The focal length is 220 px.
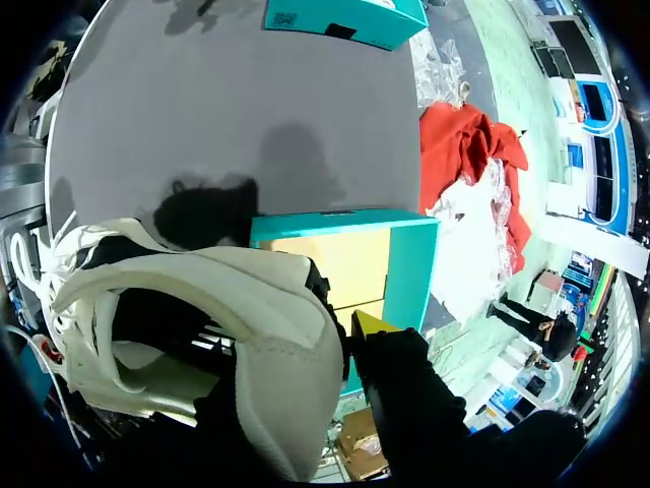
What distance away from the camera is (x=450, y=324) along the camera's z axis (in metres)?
1.934

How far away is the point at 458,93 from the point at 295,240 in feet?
6.331

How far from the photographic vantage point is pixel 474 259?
5.372 ft

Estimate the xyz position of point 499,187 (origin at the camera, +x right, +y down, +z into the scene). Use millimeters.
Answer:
(1400, -384, 1315)

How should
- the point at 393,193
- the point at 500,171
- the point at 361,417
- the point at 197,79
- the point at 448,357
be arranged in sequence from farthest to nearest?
the point at 448,357 → the point at 361,417 → the point at 500,171 → the point at 393,193 → the point at 197,79

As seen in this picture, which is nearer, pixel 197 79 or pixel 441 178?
pixel 197 79

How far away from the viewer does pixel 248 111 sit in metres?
0.320

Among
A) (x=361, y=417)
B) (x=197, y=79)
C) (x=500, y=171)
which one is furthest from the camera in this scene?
(x=361, y=417)

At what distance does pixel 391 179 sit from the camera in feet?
1.445

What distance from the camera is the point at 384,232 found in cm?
45.1

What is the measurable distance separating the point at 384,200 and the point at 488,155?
1469 mm

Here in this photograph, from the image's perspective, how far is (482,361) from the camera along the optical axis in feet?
9.450

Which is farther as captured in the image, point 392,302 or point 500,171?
point 500,171

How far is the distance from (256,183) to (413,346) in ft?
1.159

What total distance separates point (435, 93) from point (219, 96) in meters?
1.632

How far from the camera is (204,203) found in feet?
1.098

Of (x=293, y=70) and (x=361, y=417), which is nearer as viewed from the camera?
(x=293, y=70)

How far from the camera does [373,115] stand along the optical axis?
15.50 inches

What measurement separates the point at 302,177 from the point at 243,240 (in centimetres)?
15.7

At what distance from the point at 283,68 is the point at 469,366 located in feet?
14.272

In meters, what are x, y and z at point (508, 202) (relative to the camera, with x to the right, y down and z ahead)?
(1.620, -0.286, 1.410)

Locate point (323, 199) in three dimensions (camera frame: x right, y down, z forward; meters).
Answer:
(-0.007, -0.066, 0.403)

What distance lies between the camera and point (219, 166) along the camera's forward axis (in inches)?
12.94
